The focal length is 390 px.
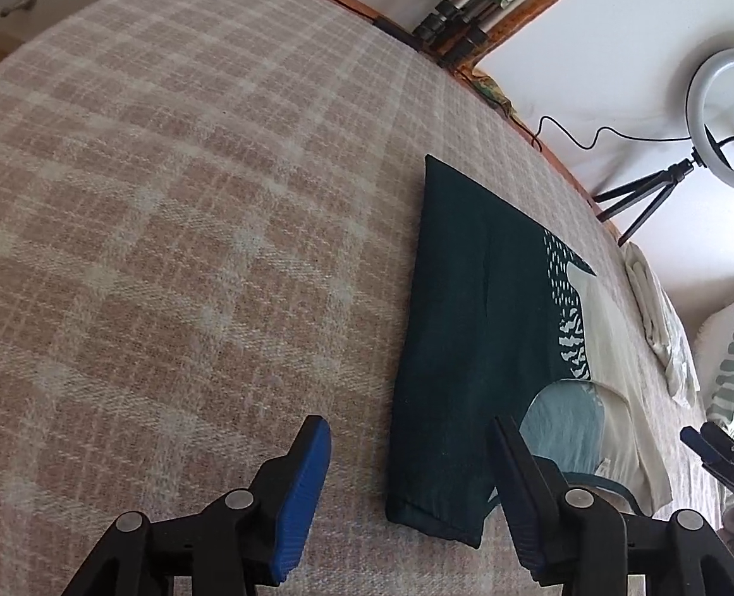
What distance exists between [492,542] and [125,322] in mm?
182

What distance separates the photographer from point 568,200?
1.524 feet

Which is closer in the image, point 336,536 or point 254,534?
point 254,534

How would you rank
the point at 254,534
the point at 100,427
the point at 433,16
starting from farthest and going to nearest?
the point at 433,16, the point at 100,427, the point at 254,534

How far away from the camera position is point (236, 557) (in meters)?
0.06

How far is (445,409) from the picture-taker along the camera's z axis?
0.16 meters

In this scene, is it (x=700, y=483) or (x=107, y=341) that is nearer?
(x=107, y=341)

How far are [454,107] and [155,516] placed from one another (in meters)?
0.41

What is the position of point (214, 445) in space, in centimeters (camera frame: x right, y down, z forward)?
(-5.1, 4.7, 11.4)

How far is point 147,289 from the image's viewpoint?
0.12 m

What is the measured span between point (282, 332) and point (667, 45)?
2.070 feet

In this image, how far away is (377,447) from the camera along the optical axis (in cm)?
14.6

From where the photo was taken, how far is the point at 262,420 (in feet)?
0.42

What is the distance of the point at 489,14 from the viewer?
14.28 inches

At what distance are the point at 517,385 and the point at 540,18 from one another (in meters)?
0.49

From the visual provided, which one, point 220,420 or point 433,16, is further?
point 433,16

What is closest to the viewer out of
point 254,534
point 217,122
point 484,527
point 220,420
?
point 254,534

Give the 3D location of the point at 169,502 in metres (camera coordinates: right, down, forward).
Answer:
(-0.064, 0.061, 0.097)

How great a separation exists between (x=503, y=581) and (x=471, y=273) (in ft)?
0.56

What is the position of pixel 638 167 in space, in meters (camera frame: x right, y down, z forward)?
(0.472, -0.243, 0.538)

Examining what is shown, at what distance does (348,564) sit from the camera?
0.12m

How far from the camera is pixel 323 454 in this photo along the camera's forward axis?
0.11 metres
